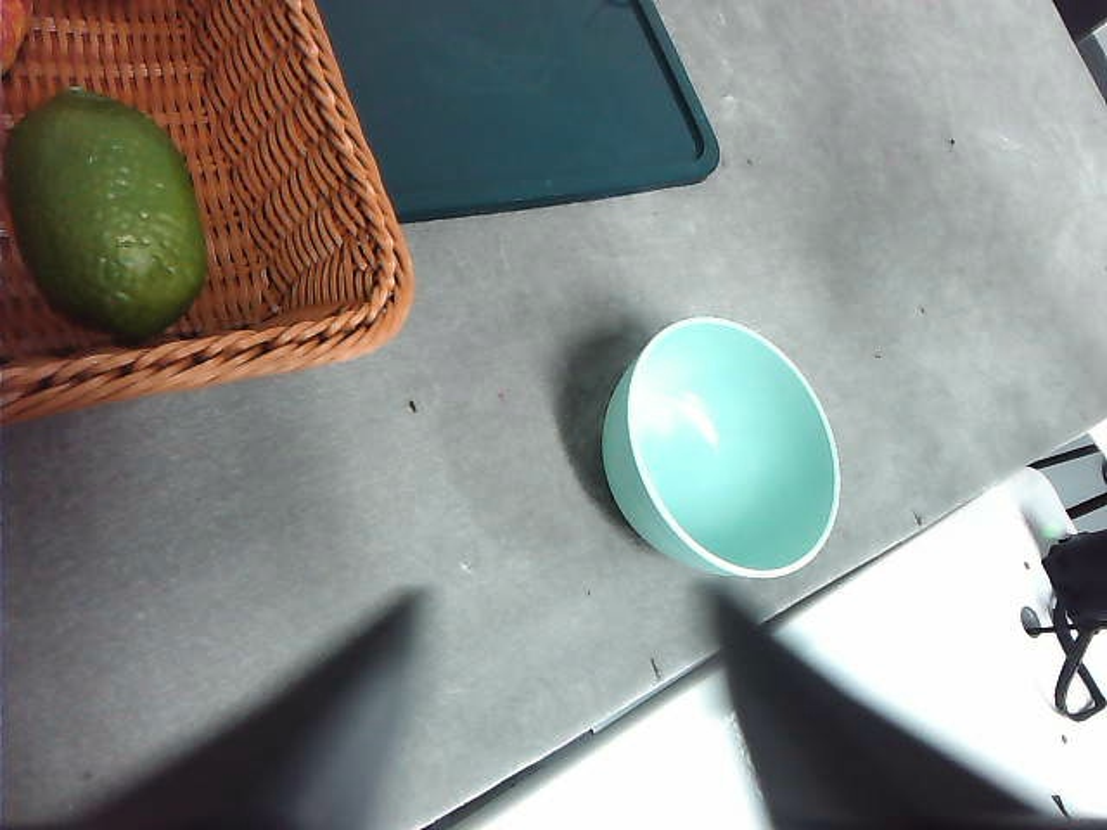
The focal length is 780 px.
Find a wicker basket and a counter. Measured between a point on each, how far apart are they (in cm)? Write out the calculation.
Wicker basket: pixel (329, 208), depth ≈ 29.7 cm
Counter: pixel (433, 519), depth ≈ 32.3 cm
Offset across the image ≈ 12.6 cm
Depth offset = 32.3 - 29.7 = 2.6 cm
Total distance = √(offset across the image² + depth offset²) = √(12.6² + 2.6²) = 12.9 cm
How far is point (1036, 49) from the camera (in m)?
0.827
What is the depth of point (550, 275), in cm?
39.7
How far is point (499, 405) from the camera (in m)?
0.357
